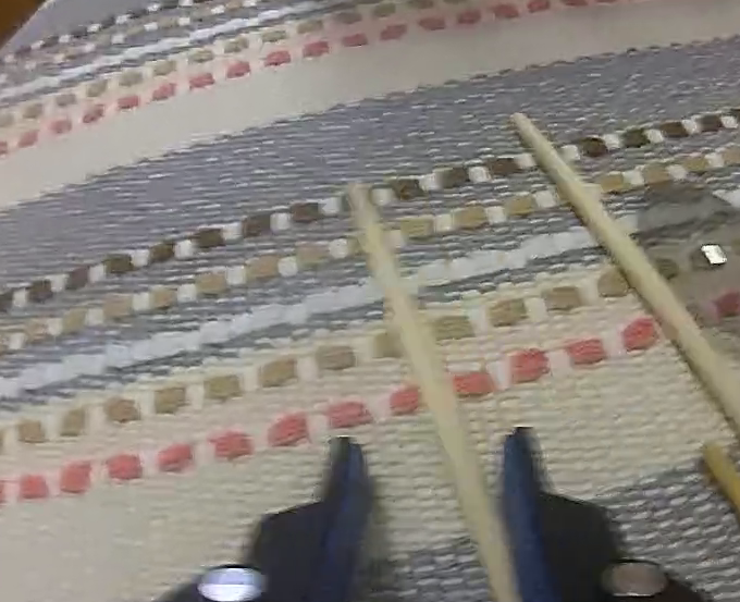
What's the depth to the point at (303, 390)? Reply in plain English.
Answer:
Its depth is about 14.4 cm.
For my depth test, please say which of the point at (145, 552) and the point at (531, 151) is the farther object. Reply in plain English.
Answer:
The point at (531, 151), I'd say.
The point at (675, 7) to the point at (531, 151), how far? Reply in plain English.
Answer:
About 9.5 cm apart.
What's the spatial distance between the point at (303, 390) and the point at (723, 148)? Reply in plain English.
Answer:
13.0 cm
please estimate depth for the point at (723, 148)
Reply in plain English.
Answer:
Around 16.5 cm.
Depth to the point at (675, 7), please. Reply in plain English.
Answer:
20.2 cm or so.
